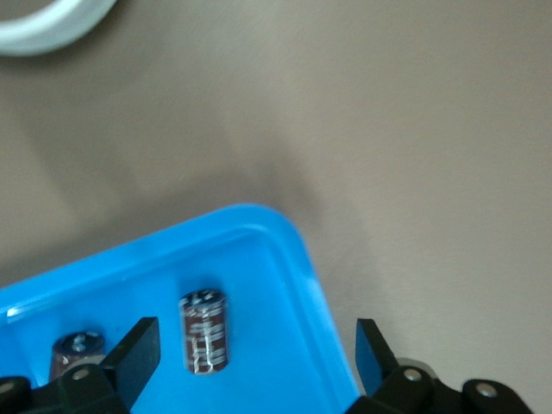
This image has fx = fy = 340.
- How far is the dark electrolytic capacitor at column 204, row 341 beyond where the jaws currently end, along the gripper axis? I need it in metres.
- The axial distance from the jaws to the dark electrolytic capacitor at column 204, row 341 is 0.039 m.
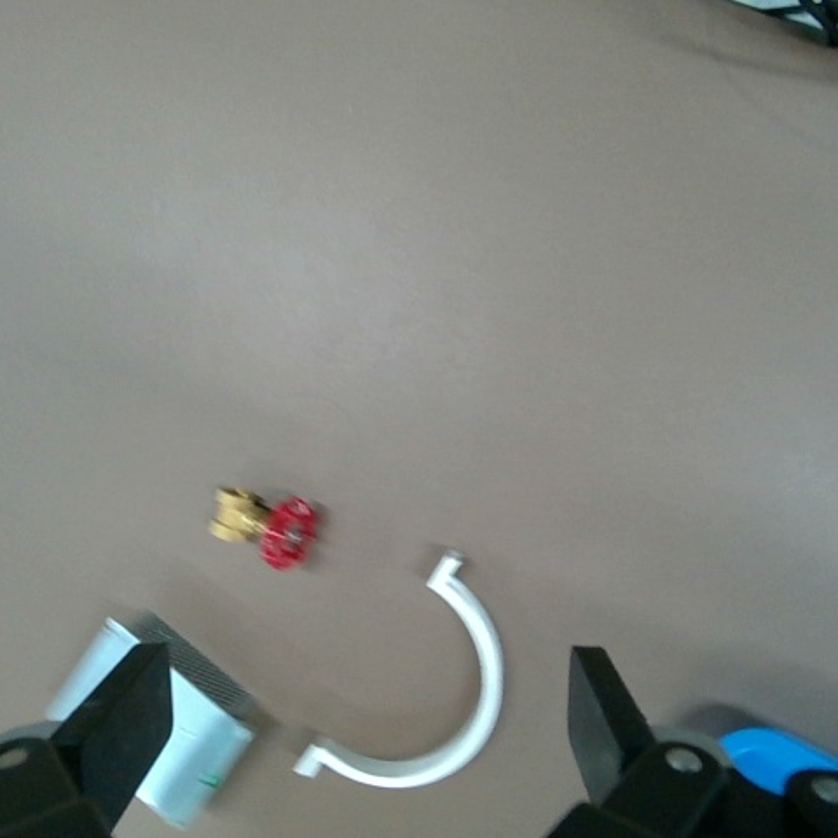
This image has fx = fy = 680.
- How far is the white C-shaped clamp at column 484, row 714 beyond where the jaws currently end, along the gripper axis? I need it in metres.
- The axial distance from the jaws to the white C-shaped clamp at column 484, row 714 is 0.288 m.
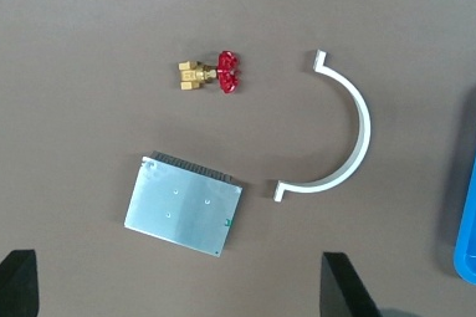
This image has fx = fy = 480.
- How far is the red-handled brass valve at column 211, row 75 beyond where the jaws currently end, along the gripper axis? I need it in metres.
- The axial distance from the jaws to the red-handled brass valve at column 211, row 75 is 0.436 m.
